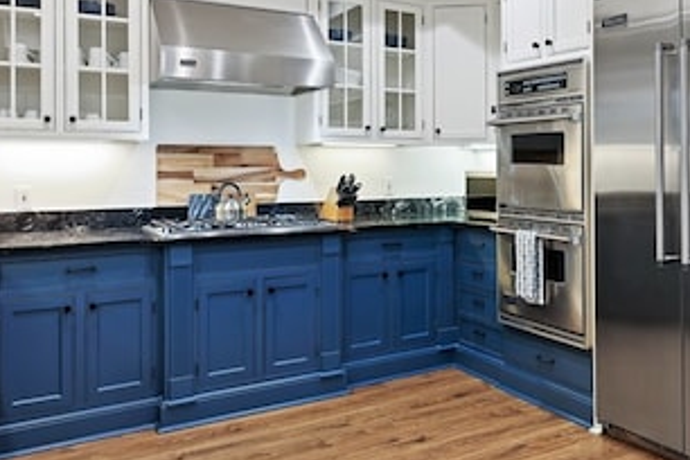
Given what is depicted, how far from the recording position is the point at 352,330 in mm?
4324

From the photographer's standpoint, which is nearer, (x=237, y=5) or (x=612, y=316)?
(x=612, y=316)

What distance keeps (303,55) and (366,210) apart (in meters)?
1.25

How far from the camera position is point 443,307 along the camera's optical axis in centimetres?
460

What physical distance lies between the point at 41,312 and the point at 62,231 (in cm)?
64

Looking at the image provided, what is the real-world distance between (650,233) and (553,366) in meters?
1.08

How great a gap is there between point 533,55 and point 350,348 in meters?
1.94

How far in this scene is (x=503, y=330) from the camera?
4207 mm

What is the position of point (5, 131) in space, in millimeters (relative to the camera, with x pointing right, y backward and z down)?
(-1595, -3750, -483)

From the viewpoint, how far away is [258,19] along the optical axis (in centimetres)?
411

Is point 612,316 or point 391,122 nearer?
point 612,316

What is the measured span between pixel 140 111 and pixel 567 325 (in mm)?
2463

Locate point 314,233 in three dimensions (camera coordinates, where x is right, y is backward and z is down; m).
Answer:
(-0.15, -4.06, 0.01)

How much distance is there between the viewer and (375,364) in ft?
14.4

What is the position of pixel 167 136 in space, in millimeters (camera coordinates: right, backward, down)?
(-986, -4344, -544)

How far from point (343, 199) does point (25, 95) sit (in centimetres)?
179

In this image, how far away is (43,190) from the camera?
4.11 metres

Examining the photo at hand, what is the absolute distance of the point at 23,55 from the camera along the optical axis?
3786mm

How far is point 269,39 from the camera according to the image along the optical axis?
4.06m

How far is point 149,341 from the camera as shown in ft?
12.5

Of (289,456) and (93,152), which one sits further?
(93,152)
